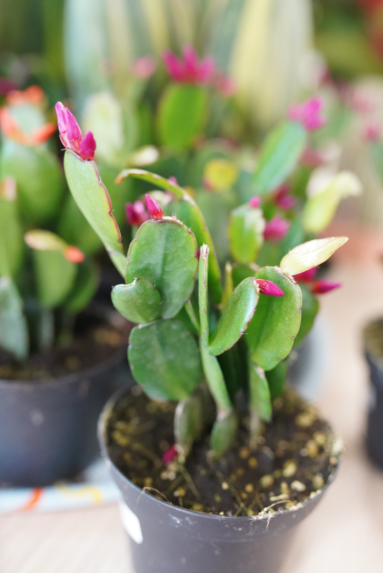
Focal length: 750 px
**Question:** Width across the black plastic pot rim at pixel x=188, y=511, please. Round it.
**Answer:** 6 cm.

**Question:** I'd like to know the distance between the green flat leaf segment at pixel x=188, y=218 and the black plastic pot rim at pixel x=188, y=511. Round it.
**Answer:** 8 cm.

